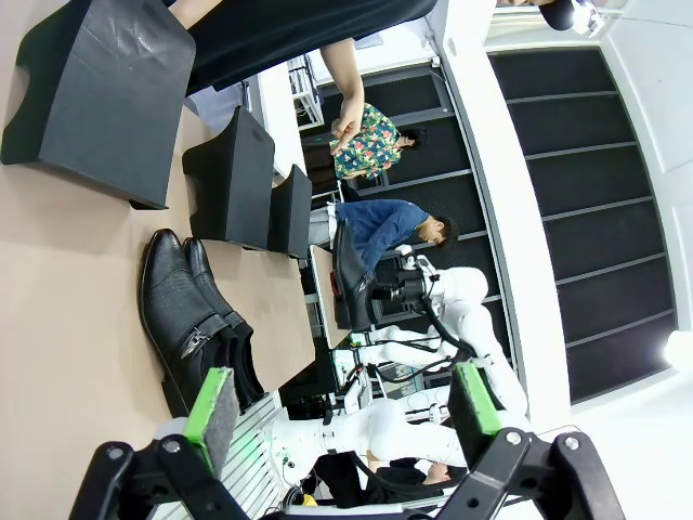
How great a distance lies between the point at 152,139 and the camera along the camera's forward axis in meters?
0.404

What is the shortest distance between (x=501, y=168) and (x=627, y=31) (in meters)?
2.994

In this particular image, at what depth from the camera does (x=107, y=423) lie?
336 millimetres

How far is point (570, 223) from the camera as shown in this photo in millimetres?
4630

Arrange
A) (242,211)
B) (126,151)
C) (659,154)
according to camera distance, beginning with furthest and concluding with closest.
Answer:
(659,154)
(242,211)
(126,151)

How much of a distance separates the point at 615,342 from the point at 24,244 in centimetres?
585.1

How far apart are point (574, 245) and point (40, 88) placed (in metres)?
5.464

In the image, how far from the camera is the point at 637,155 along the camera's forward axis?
4.541 m

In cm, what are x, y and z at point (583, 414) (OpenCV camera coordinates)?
(309.2, 193.2, 422.0)

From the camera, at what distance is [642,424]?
3.434 m

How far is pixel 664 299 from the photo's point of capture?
171.49 inches

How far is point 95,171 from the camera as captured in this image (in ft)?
1.050

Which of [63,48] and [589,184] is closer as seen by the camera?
[63,48]

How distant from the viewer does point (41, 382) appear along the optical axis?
264 millimetres

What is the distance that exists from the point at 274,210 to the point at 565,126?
528.6cm

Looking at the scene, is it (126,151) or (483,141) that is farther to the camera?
(483,141)

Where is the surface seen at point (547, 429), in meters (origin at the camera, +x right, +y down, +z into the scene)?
(2.634, 2.136, 4.368)

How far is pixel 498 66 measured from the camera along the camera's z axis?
492.3 centimetres

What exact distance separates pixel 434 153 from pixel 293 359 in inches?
180.16

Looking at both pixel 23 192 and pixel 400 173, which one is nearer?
pixel 23 192

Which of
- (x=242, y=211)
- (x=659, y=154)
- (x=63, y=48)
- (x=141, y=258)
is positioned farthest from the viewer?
(x=659, y=154)

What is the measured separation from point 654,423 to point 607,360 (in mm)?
1226

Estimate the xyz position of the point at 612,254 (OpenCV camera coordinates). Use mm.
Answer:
(3643, -165, 4518)
